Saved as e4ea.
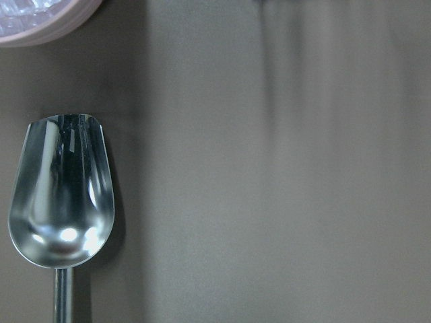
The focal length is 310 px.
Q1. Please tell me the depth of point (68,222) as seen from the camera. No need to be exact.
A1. 30cm

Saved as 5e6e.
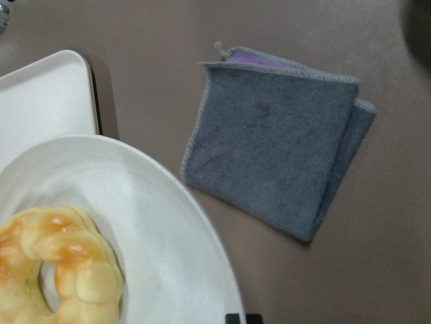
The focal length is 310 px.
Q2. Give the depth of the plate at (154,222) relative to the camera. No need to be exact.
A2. 17cm

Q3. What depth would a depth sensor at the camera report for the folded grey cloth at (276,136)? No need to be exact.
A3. 26cm

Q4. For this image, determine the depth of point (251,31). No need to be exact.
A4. 28cm

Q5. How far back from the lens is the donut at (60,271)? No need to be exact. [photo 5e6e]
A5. 18cm

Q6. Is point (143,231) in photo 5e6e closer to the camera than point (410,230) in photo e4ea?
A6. yes

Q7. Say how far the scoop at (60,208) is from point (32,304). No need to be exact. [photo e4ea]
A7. 13cm

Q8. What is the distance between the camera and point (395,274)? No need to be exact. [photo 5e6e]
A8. 23cm

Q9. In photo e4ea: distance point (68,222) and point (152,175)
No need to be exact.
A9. 9cm

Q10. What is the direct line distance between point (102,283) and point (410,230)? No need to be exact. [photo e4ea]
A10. 34cm

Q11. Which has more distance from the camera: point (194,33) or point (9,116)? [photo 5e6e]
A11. point (9,116)

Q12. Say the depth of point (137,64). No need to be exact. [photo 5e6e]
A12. 32cm

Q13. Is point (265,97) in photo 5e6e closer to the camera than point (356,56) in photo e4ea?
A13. yes

